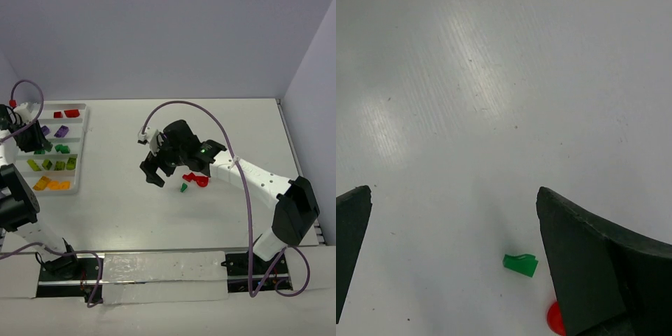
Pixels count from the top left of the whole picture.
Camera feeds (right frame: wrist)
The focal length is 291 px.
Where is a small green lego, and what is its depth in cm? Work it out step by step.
Pixel: (521, 264)
Edge pixels: (504, 256), (535, 268)
Apparent size = √((535 − 504)² + (268 − 256)²) = 33 px
Actual size ≈ 3.4 cm
Depth = focal length × actual size ÷ apparent size = 291 × 3.4 ÷ 33 = 30.0 cm
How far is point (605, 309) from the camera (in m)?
0.077
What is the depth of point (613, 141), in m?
0.309
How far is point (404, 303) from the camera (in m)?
0.321
